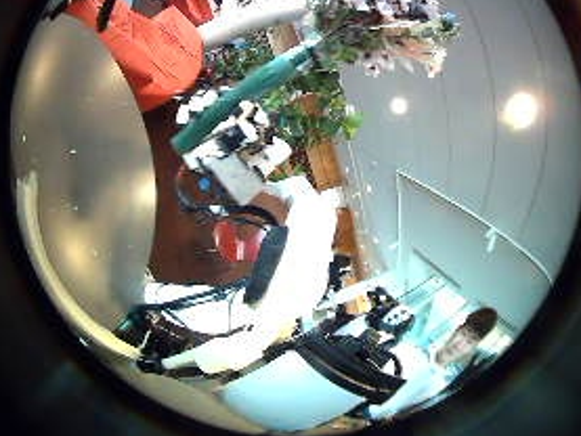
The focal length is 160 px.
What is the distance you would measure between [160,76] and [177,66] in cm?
39.1

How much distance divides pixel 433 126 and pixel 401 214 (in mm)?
1918

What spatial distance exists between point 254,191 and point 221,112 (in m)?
0.112

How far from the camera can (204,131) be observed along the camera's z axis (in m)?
0.172

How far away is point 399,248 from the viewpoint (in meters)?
3.388

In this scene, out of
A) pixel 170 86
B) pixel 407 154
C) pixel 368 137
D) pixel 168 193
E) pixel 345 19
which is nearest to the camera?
pixel 345 19

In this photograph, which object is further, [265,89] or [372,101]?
[372,101]

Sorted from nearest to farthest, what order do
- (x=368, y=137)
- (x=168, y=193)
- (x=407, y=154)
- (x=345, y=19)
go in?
(x=345, y=19), (x=168, y=193), (x=407, y=154), (x=368, y=137)

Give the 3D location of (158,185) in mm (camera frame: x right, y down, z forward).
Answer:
(-1235, -172, 1236)

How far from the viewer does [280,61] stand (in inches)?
5.03

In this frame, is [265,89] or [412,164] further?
[412,164]

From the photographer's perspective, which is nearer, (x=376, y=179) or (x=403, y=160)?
(x=403, y=160)

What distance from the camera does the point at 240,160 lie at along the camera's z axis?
193 millimetres

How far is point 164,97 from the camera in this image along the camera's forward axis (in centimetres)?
90.5

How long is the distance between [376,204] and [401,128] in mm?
2293

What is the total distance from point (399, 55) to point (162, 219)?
1.775m

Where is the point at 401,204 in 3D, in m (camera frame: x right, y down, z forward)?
(2.102, -0.087, 2.716)

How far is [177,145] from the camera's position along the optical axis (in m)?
0.186

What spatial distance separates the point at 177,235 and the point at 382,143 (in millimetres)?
3382

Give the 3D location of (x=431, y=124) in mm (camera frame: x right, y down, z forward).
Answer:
(1741, -922, 1262)

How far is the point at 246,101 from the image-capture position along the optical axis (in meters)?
0.156

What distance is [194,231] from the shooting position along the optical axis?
1.671 m

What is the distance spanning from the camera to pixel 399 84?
1332 mm
